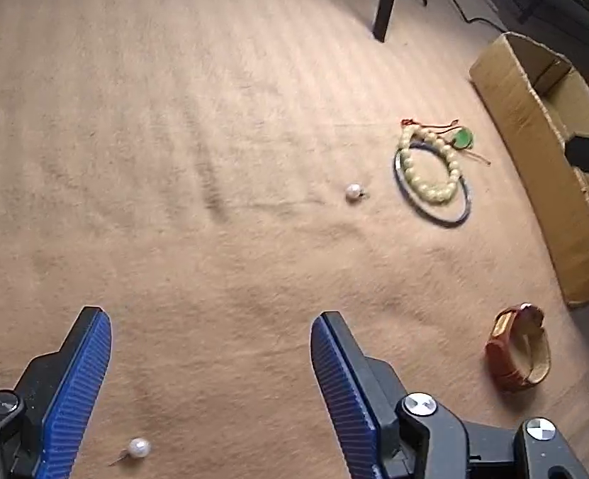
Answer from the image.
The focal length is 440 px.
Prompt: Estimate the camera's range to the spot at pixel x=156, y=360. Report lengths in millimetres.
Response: That's 187 mm.

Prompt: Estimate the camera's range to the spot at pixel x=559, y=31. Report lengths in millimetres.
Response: That's 1795 mm.

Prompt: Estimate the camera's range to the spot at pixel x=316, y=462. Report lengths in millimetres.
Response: That's 196 mm.

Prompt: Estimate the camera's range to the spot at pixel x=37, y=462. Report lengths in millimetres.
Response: That's 58 mm.

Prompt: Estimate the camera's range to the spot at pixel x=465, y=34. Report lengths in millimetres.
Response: That's 468 mm.

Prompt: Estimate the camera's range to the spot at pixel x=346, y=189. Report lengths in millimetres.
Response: That's 275 mm.

